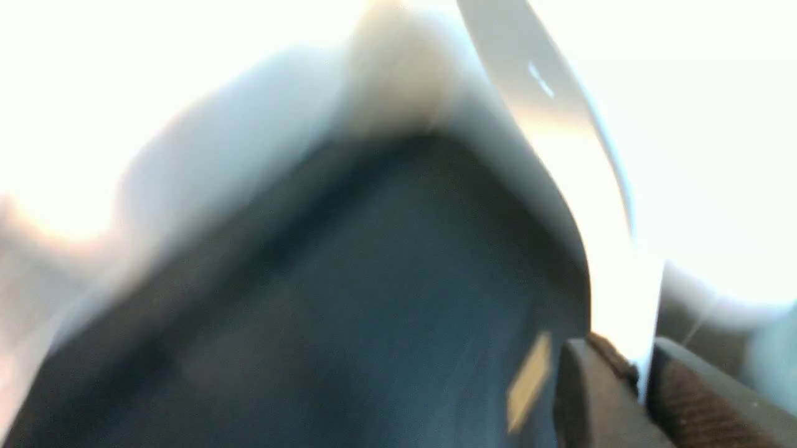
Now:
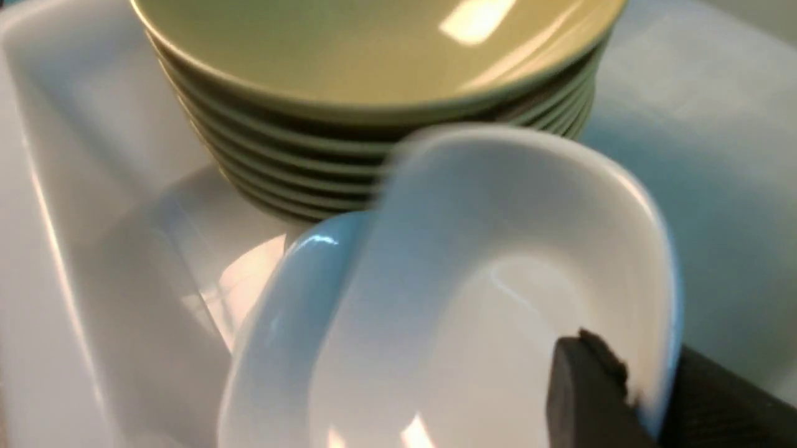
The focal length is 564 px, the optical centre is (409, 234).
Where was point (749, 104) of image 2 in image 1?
out of view
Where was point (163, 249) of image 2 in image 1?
out of view
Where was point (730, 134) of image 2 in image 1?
out of view
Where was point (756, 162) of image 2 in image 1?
out of view
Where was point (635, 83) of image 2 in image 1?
out of view
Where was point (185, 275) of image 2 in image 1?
out of view
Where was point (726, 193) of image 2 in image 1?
out of view
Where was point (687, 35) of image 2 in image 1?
out of view
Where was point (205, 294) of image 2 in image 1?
out of view
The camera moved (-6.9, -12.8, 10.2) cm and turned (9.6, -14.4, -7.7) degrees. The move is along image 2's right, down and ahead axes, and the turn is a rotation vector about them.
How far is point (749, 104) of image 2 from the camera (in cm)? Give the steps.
In image 1: out of view, so can't triangulate
Depth ≈ 42.2 cm
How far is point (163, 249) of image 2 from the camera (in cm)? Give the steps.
In image 1: out of view, so can't triangulate
Depth ≈ 39.5 cm
